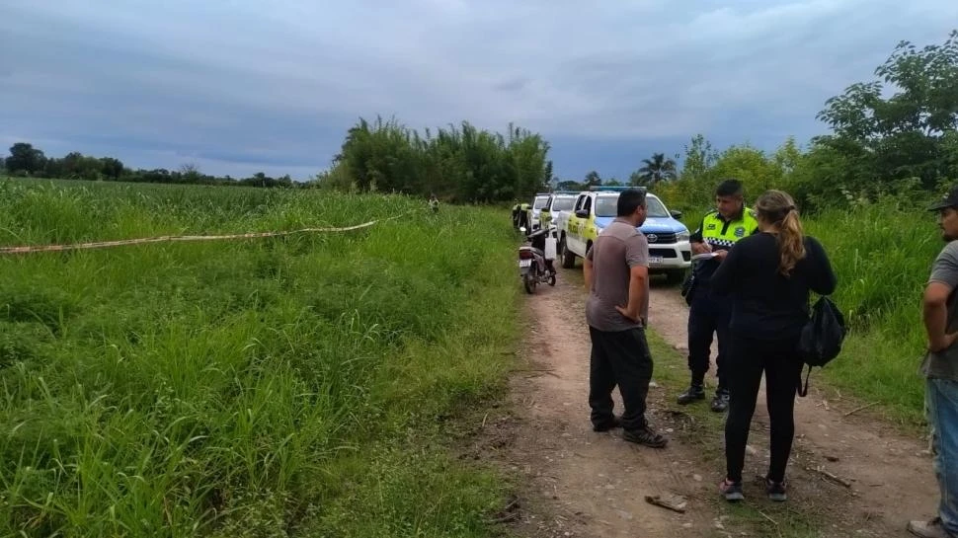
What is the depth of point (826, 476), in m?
4.012
